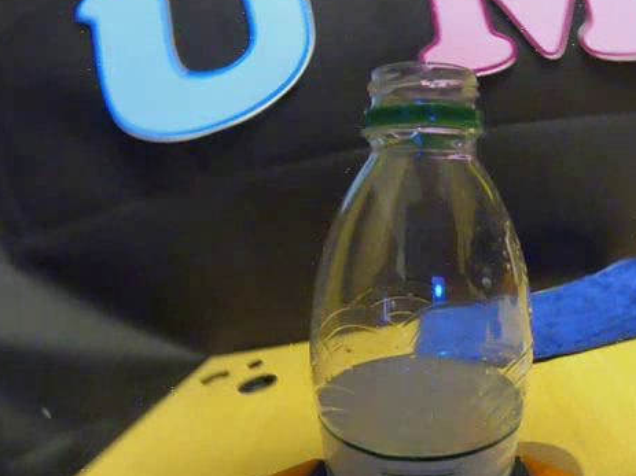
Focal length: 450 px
Quick check: how far is pixel 541,398 from pixel 625,39 in centimeters? Roughly is fine. Tell me briefly.
Around 49 cm.
Guess how far pixel 212,393 is from the lens. (in centimeters) Roughly is fine. Tell me briefly.
52 cm from the camera.
Compute the depth of pixel 625,39 in camera coordinates. (in centimeters) Roughly is fine. Answer in a sentence.
That's 39 cm.
Estimate, in the real 3D scene, the distance from pixel 609,162 to pixel 458,70. (in centimeters) Roughly is fine. Answer in a sentence.
I'd say 48 cm.
How far is pixel 609,162 from where the picture was taken in centimeters? Roughly is fine. Tell me briefly.
Looks like 45 cm.
